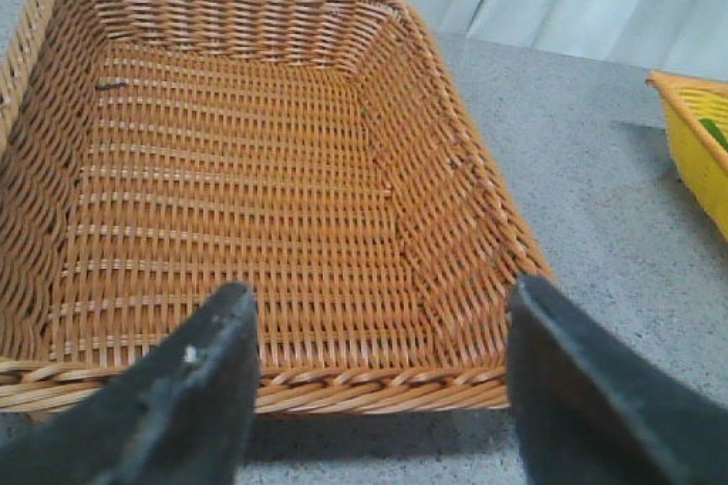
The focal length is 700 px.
[request] How far does the hand have to reach forward to get level with the brown wicker basket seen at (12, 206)?
[reply] 166mm
[request] is the brown wicker basket on the gripper's right side
[reply] no
